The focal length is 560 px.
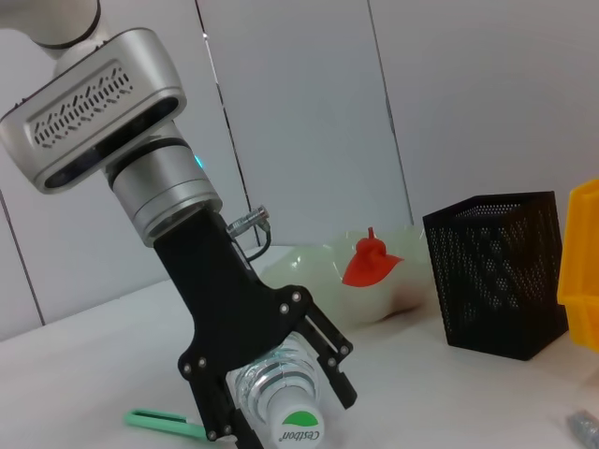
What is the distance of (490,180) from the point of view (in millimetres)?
667

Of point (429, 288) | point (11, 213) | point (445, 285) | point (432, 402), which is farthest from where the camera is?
point (11, 213)

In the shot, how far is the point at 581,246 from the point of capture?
35.3cm

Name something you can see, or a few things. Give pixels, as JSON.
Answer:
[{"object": "clear plastic bottle", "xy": [281, 412]}]

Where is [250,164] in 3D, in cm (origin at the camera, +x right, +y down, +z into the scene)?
(-10.3, -11.4, 104.9)

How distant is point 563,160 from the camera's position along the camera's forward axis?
59.6 centimetres

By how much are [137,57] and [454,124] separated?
0.481m

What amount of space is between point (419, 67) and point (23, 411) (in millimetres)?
571

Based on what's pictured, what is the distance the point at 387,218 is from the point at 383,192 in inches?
1.53

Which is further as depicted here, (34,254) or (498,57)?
(34,254)

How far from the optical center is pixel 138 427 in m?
0.448

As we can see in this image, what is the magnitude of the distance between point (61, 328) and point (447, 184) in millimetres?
575

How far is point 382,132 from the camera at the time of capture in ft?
2.548

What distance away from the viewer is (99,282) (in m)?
0.921

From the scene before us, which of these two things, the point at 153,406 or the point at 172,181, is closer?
the point at 172,181

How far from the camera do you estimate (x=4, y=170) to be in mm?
837

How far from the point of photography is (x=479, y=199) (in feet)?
1.578

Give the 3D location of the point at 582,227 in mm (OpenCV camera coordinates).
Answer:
(171, 1, 353)
